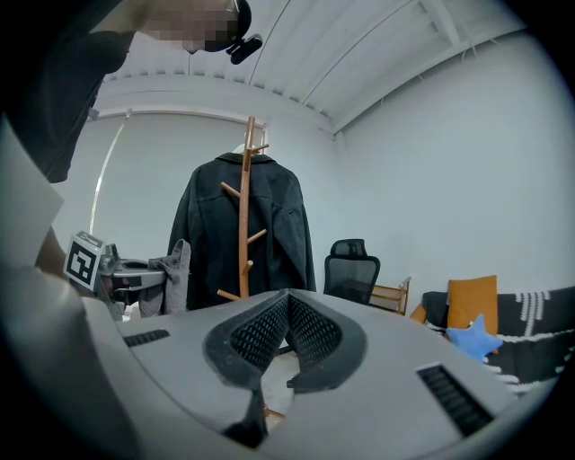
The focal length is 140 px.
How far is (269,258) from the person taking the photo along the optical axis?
50.5cm

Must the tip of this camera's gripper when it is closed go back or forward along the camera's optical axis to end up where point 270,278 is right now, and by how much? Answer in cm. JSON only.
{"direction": "forward", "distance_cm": 38.8}

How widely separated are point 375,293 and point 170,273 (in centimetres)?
138.9

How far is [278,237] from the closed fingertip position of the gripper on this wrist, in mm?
382

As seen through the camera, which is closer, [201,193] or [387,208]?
[201,193]

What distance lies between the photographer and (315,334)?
74 mm

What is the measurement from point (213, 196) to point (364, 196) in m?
1.650

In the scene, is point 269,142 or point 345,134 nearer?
point 269,142

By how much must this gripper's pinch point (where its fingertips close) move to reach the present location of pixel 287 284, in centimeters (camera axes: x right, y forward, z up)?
(-0.4, 40.3, -17.2)

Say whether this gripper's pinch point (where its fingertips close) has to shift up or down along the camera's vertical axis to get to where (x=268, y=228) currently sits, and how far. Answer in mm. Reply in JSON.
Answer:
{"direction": "up", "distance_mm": 48}

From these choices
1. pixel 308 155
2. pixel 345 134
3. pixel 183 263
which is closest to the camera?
pixel 183 263

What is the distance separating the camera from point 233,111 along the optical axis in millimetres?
1353

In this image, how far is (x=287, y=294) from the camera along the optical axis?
0.101 m

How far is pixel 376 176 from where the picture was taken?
140.2 centimetres

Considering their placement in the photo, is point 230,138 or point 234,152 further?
point 230,138

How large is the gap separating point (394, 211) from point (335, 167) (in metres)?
1.017

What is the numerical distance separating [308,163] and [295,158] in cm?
19.6

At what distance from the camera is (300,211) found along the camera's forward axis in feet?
1.755

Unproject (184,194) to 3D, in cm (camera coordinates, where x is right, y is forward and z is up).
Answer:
(-41.2, 44.7, 12.8)

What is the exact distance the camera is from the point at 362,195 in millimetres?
1575

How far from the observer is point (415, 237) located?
102.7 centimetres

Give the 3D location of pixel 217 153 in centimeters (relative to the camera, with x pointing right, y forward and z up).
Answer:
(-82.4, 133.5, 84.7)

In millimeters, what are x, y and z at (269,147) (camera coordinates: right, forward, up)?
(-217, 1346, 864)

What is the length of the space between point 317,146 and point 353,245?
1412mm

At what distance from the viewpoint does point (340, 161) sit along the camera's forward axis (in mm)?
1862

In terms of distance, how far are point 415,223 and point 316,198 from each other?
109.3cm

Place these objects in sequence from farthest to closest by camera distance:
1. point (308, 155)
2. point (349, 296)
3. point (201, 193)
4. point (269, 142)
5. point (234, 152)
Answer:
point (308, 155), point (269, 142), point (349, 296), point (234, 152), point (201, 193)
